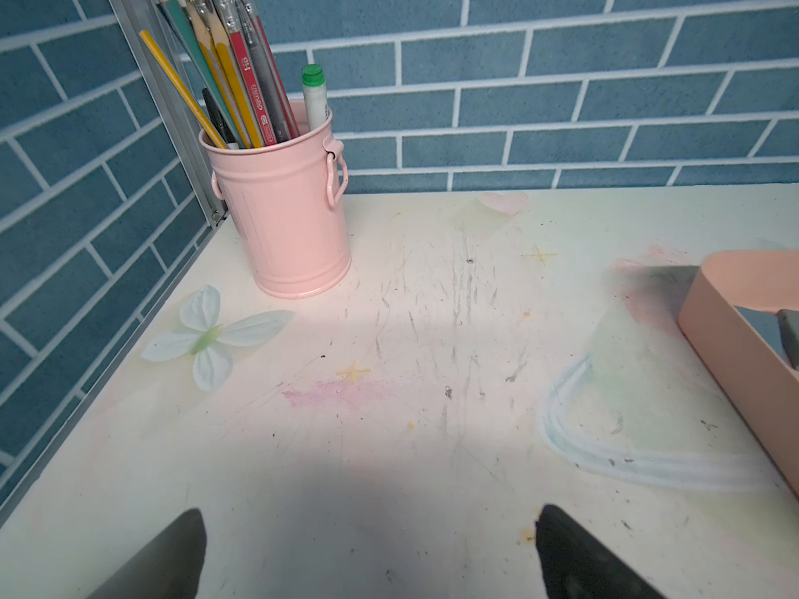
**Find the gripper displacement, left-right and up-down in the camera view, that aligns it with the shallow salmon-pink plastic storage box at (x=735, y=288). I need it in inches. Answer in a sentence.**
Depth aside, aligning with the shallow salmon-pink plastic storage box at (x=735, y=288) needs a move of 10.1 inches right and 0.1 inches up.

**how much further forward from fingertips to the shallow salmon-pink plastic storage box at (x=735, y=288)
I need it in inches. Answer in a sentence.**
In the pointing direction, the distance still to close between the jaws and the shallow salmon-pink plastic storage box at (x=735, y=288) is 6.2 inches.

